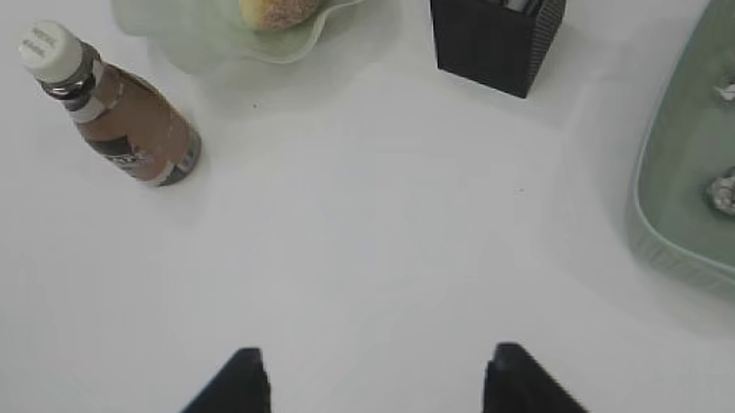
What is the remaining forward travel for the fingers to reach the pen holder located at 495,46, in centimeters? 36.4 cm
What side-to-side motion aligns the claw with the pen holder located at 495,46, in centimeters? right 8.8 cm
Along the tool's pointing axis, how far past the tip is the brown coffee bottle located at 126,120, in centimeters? 34.1 cm
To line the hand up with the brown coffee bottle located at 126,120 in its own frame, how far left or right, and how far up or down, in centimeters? left 15.1 cm; down 5.7 cm
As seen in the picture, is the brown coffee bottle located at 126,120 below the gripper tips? no
